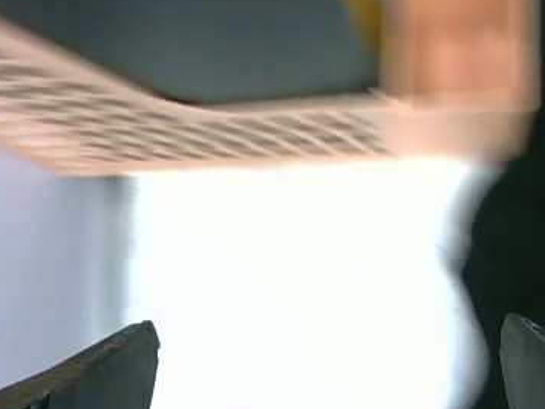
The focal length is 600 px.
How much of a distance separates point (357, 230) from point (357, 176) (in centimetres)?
3.5

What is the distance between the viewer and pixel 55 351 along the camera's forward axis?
0.432 m

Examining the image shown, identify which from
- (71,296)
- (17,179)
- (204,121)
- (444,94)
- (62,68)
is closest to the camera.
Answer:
(62,68)

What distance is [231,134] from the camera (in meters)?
0.357

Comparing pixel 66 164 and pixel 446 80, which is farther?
pixel 66 164

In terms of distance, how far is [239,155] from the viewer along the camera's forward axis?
1.287 ft

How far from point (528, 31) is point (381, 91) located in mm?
105

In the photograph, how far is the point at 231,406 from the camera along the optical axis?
37.7 cm

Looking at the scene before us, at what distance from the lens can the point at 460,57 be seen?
377 mm

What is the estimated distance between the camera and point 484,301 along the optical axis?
13.02 inches

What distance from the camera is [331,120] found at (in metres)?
0.330

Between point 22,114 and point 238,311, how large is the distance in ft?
0.556

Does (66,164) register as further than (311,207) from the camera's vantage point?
Yes

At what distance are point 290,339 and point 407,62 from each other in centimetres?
18.4

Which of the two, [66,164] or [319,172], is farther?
[66,164]

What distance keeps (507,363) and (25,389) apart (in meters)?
0.105

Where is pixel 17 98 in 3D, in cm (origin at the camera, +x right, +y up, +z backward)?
(-12.9, 5.3, -32.7)

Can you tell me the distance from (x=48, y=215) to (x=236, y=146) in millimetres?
156

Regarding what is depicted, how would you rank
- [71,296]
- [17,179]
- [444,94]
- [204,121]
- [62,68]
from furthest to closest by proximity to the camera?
[71,296]
[17,179]
[444,94]
[204,121]
[62,68]

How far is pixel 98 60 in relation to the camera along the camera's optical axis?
0.939ft

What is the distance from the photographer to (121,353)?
0.415 ft

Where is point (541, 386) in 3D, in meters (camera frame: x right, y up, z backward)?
(0.054, -0.037, -0.114)

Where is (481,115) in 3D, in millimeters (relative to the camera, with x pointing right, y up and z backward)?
(108, 46, -304)
